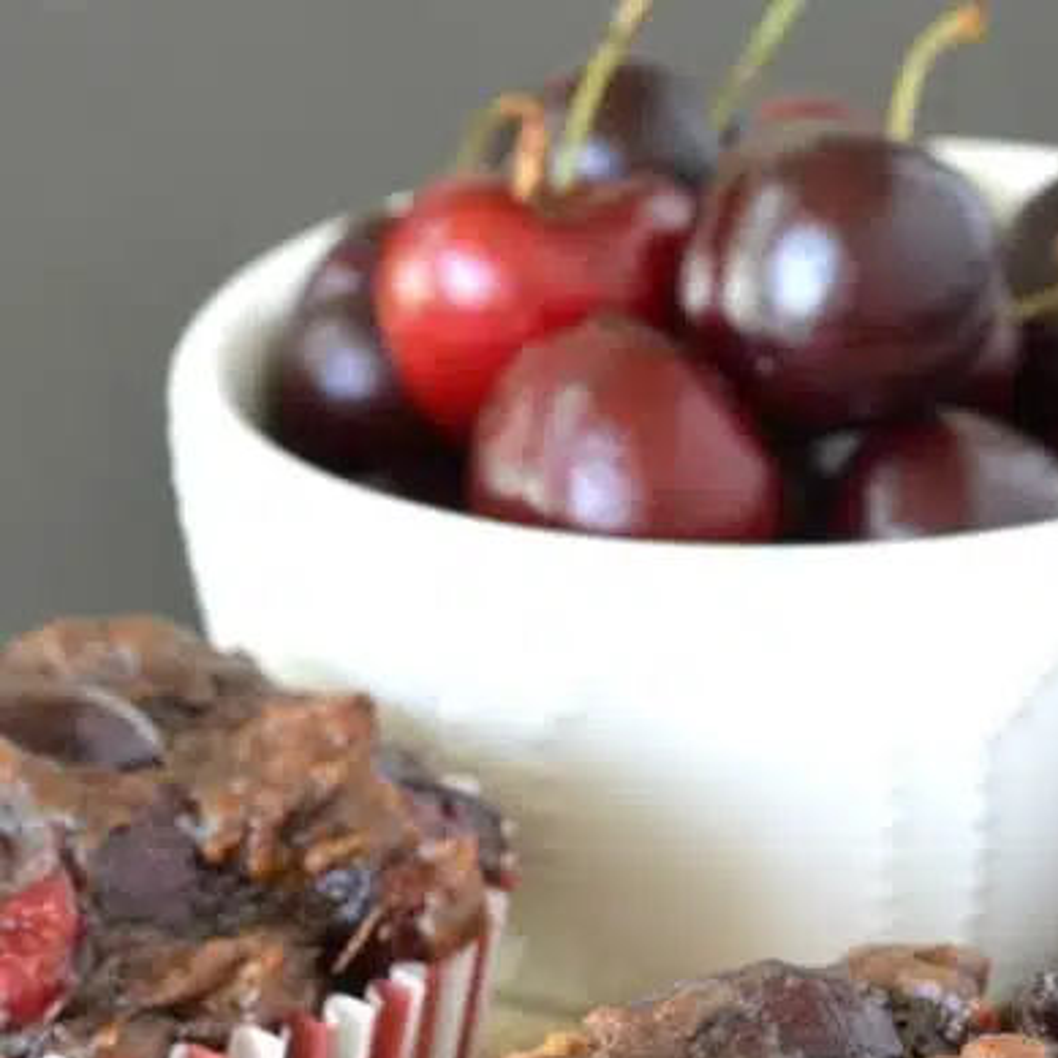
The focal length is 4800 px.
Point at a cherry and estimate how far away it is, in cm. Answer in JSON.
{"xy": [624, 441], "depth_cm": 39.3}
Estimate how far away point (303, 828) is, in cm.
37.5
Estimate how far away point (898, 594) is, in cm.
39.0
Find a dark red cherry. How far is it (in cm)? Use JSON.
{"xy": [841, 276], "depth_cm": 39.4}
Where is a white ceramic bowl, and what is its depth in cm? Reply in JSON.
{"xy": [833, 664], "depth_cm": 39.2}
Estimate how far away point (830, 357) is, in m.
0.40
